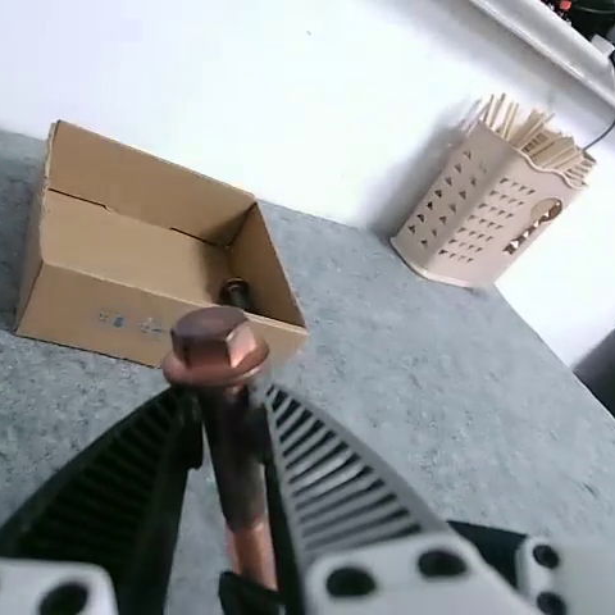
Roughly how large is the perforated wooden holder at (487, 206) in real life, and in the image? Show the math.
Actual size ≈ 15.6 cm
Edges: (440, 280), (527, 157)
Size in pixels = √((527 - 440)² + (280 - 157)²) = 151 px
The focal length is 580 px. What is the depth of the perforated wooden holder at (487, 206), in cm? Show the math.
Distance = focal length × actual size / size in pixels = 580 × 15.6 / 151 = 59.9 cm
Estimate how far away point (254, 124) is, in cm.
49.9
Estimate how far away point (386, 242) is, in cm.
64.8
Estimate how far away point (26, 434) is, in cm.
25.6
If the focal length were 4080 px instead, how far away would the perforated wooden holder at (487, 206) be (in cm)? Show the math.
Distance = focal length × actual size / size in pixels = 4080 × 15.6 / 151 = 421.5 cm
